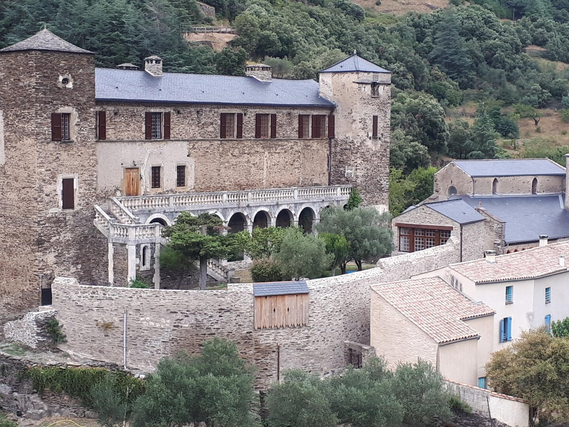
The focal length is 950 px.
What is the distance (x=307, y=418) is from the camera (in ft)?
92.2

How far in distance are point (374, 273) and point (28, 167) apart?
14.4m

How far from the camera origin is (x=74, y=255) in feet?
127

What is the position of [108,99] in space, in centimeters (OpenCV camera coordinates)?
(-761, -492, 4094)

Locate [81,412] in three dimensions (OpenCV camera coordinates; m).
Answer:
(-7.05, 6.90, 32.88)

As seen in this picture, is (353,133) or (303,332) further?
(353,133)

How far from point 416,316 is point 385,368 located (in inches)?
81.0

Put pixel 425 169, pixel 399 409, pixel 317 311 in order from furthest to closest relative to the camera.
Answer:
1. pixel 425 169
2. pixel 317 311
3. pixel 399 409

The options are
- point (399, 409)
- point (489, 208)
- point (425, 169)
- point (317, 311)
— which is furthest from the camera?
point (425, 169)

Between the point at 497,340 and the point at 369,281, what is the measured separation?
5.24 metres

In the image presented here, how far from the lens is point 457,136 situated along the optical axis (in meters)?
75.1

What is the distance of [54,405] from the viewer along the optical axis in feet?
109

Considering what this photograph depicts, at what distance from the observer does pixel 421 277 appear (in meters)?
37.3

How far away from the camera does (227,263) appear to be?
4288 cm

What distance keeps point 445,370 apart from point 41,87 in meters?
19.0

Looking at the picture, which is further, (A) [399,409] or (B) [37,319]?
(B) [37,319]

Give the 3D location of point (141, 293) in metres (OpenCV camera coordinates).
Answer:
(-4.96, 2.79, 32.81)

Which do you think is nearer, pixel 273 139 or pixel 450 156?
pixel 273 139

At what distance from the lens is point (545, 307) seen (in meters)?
37.6

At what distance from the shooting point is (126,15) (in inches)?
2633

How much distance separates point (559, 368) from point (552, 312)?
26.1ft

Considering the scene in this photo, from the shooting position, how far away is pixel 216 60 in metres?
71.3

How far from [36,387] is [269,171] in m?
19.0
